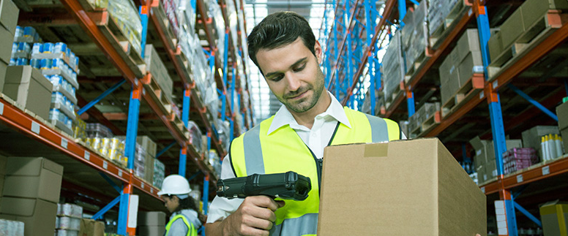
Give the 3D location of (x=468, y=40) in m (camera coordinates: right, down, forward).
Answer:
(1.96, -0.82, 4.81)

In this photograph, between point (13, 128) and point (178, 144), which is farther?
point (178, 144)

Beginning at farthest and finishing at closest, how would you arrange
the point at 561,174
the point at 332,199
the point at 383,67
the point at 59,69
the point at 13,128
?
the point at 383,67, the point at 561,174, the point at 59,69, the point at 13,128, the point at 332,199

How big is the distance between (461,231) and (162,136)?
653 centimetres

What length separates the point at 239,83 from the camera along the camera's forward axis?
13.8 meters

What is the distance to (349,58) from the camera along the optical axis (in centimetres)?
1287

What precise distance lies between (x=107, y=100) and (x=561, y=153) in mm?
5039

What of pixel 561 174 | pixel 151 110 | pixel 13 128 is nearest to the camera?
pixel 13 128

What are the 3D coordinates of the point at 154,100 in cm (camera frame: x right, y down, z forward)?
(-159, -22, 509)

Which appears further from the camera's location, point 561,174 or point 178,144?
point 178,144

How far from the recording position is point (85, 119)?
18.6ft

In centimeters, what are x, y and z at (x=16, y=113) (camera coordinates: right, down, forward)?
(-154, -3, 231)

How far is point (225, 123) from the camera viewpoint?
10887 mm

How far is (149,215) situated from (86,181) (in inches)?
43.9

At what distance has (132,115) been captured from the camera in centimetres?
433

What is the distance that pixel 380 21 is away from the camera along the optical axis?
8391mm

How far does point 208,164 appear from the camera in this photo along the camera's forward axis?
9.00 meters

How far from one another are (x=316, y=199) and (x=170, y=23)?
462 cm

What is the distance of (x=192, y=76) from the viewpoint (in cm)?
669

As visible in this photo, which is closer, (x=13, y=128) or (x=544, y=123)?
(x=13, y=128)

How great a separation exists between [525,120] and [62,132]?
18.6ft

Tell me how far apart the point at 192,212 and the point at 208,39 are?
16.6 ft

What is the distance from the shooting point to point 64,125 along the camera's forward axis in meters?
3.05
